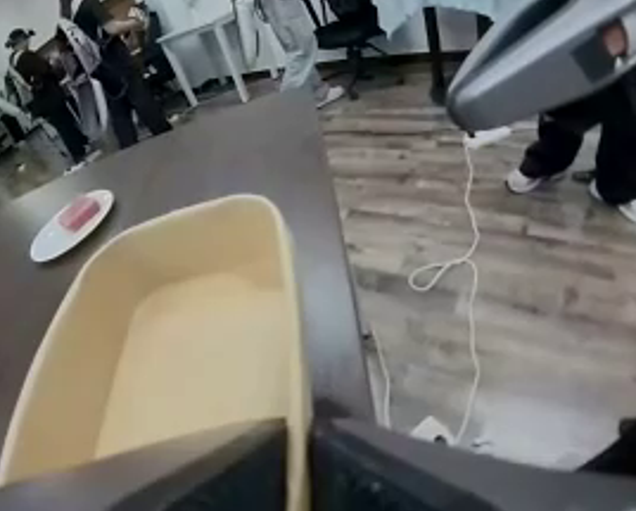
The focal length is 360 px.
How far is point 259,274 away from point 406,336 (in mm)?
1017

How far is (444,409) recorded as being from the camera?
0.930 m

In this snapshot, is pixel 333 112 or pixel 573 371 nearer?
pixel 573 371

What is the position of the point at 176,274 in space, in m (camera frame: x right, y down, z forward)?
(-0.077, 0.011, 0.186)

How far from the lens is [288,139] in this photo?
0.483 metres

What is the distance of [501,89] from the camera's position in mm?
142

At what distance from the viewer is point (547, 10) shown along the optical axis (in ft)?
0.512

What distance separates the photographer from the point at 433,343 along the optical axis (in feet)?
3.530

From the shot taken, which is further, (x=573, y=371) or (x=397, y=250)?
(x=397, y=250)

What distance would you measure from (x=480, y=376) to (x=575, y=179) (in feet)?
3.228

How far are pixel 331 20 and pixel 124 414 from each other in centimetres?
306.1

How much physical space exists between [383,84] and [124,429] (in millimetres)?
2694

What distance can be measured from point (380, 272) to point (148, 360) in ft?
3.917

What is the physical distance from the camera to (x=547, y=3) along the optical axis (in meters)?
0.155

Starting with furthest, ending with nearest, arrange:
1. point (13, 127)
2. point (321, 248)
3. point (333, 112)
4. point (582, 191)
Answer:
point (13, 127)
point (333, 112)
point (582, 191)
point (321, 248)

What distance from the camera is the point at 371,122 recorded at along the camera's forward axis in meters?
2.093

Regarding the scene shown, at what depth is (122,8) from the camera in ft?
10.326

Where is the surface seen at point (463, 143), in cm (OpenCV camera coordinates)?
(74.3, -55.8, 170.9)

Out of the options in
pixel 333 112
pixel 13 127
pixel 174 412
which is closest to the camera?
pixel 174 412

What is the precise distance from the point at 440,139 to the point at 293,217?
1.670m

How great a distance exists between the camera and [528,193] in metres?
1.369

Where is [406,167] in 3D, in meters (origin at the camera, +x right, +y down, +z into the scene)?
(0.438, -0.427, 1.704)
